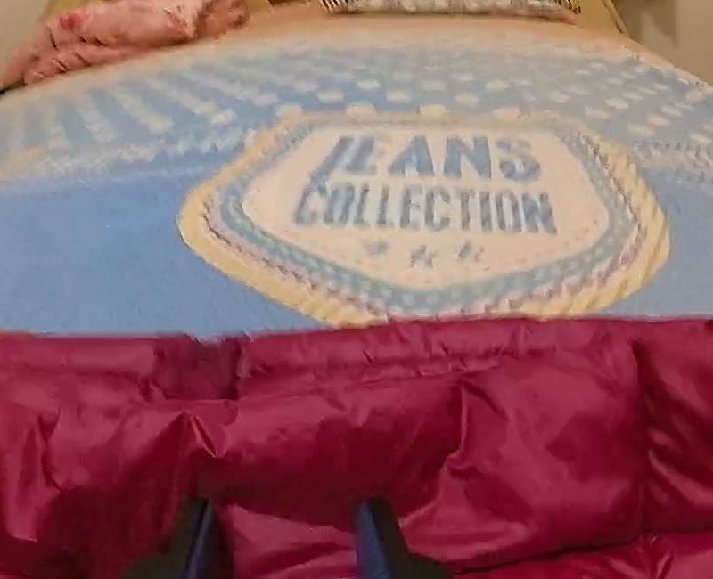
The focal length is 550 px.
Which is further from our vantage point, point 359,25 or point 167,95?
point 359,25

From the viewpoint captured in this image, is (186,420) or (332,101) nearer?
(186,420)

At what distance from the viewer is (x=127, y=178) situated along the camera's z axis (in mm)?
432

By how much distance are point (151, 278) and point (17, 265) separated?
4.76 inches

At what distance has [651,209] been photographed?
0.332 m

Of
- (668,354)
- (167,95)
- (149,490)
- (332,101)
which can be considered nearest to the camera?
(149,490)

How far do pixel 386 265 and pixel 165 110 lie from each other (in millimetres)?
437

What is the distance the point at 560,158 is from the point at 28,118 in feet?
2.504

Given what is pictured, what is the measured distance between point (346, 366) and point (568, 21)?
123.8 centimetres

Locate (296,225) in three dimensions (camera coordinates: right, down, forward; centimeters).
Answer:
(-3.6, -4.0, 33.7)

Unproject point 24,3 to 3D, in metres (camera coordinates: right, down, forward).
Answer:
(-1.054, -1.025, 1.424)

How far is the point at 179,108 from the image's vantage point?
60.4 centimetres

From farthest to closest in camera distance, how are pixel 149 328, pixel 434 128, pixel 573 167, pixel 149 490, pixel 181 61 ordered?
1. pixel 181 61
2. pixel 434 128
3. pixel 573 167
4. pixel 149 328
5. pixel 149 490

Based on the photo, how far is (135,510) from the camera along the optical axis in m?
0.106

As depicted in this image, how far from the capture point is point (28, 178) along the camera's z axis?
47.8 centimetres

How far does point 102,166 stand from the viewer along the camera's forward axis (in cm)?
47.0

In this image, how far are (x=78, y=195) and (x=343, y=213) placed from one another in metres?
0.237

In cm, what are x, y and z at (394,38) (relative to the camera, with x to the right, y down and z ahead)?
(7.4, -42.7, 86.6)

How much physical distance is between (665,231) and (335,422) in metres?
0.292

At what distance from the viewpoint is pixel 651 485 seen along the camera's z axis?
0.120 meters

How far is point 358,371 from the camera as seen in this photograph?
14.7 cm

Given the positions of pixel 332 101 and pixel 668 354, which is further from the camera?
pixel 332 101

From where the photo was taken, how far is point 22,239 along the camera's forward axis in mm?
363
